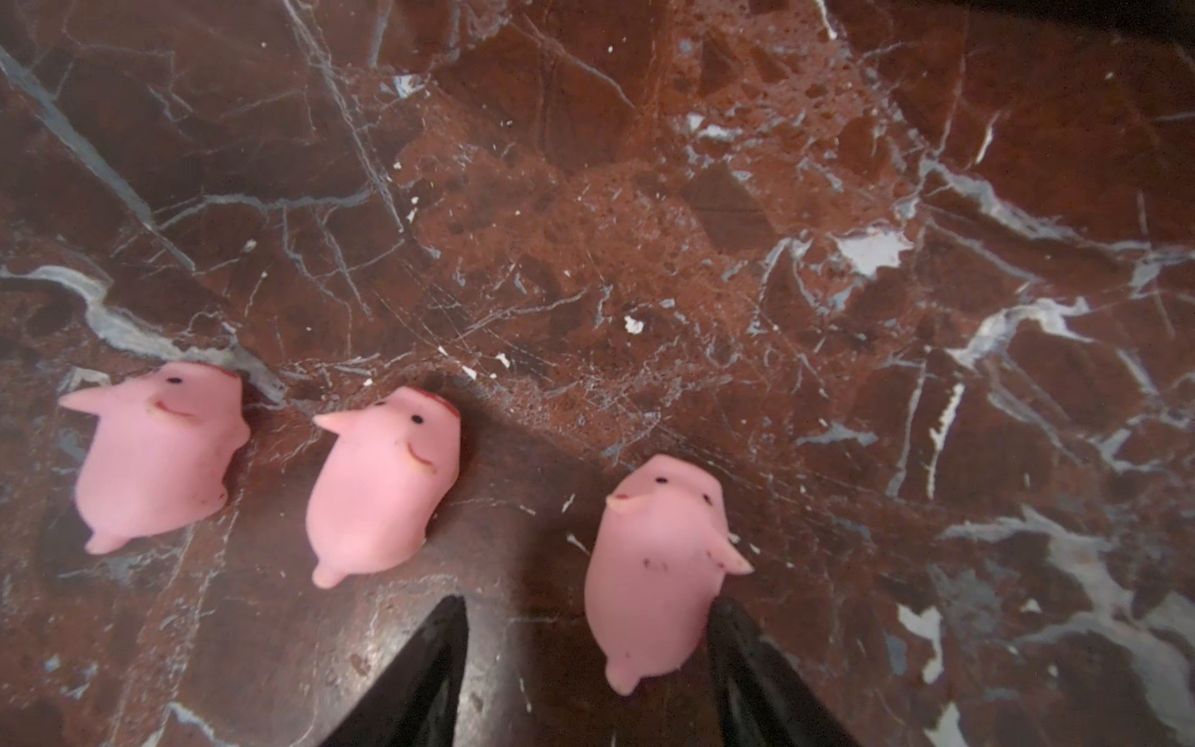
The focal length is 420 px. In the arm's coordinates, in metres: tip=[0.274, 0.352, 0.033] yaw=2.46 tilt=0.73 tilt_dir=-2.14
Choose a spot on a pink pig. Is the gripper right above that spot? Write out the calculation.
Pink pig: pixel (172, 431)
Going straight down, the gripper lands at: (589, 608)
Offset right in the image ≈ -0.110 m
Offset up in the image ≈ 0.040 m
Image right, in the arm's axes = (cos(yaw), sin(yaw)) = (cos(2.46), sin(2.46)) = (-0.777, 0.630)
Image up, in the arm's axes = (-sin(yaw), cos(yaw)) = (-0.630, -0.777)
Move = offset right * image right + offset up * image up = -0.110 * (-0.777, 0.630) + 0.040 * (-0.630, -0.777) = (0.060, -0.100) m
Goal = tip + move = (0.274, 0.352) + (0.060, -0.100) = (0.334, 0.252) m
Distance to move = sqrt(0.060^2 + (-0.100)^2) = 0.117 m
Lined up (within 0.02 m)? 0.117 >= 0.02, so no
